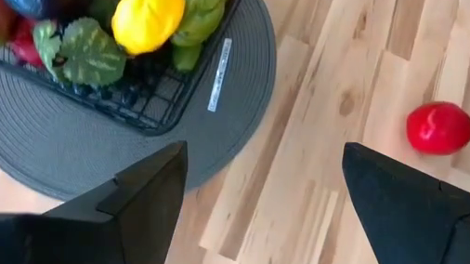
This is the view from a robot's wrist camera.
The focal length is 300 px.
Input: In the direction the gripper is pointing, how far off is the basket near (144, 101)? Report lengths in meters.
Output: 0.228
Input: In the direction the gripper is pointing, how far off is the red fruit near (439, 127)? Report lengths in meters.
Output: 0.217
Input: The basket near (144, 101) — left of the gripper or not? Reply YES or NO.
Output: YES
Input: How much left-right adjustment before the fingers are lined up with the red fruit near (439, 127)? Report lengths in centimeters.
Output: right: 21.3
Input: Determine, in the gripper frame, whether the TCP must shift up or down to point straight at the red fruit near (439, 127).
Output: down
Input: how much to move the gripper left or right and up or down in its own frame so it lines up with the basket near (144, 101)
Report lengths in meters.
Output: left: 0.126, then down: 0.060
